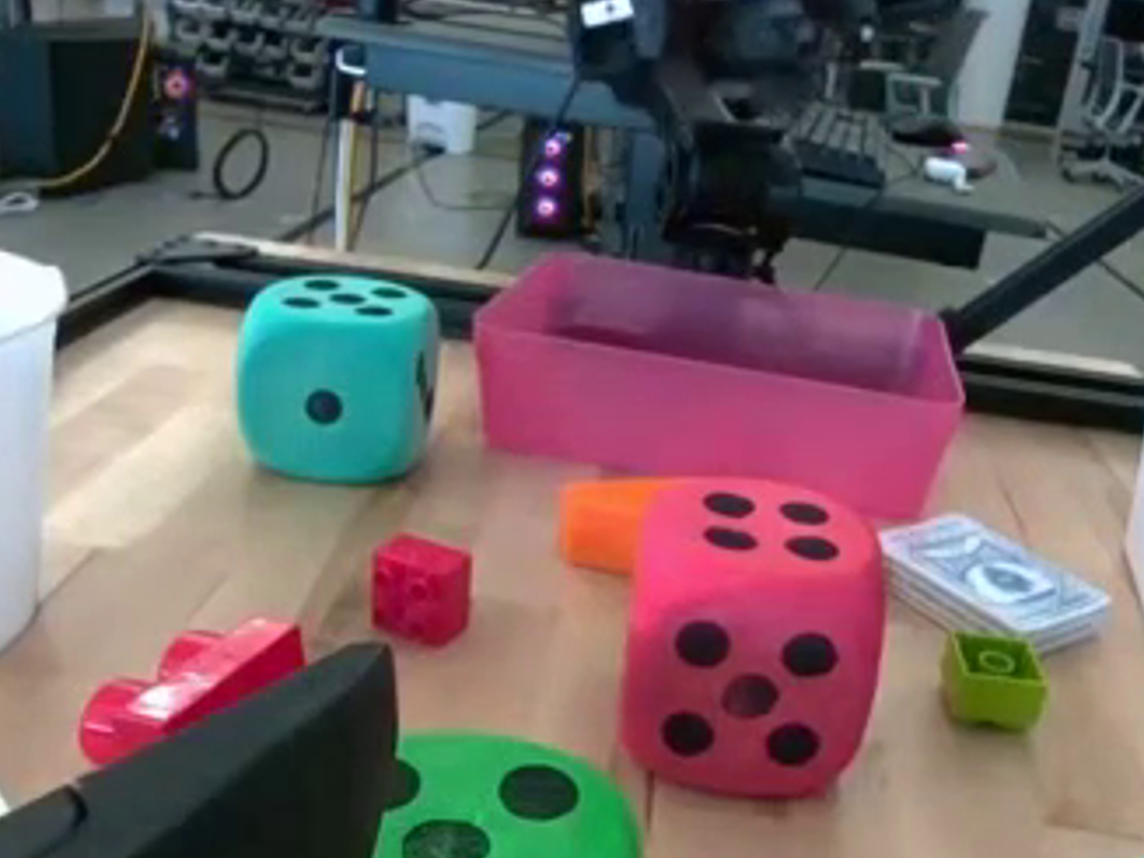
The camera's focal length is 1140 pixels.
Prompt: For this image, determine the depth of the pink bin. I need it in mm. Roughly is fine. Digits only.
Response: 551

Prompt: For this image, determine the depth of the red die near x=760, y=600. I need it in mm. Roughly is fine. Digits only.
Response: 340

Prompt: For this image, determine the depth of the green die near x=991, y=670. I need it in mm. Roughly is fine. Digits only.
Response: 420

Prompt: How about the red die near x=760, y=600, does it exceed 200 mm across? Yes or no?
Response: No

Prompt: how far apart the pink bin near x=666, y=372 and the green die near x=991, y=670
I need it in mm. Roughly is fine. Digits only.
Response: 219

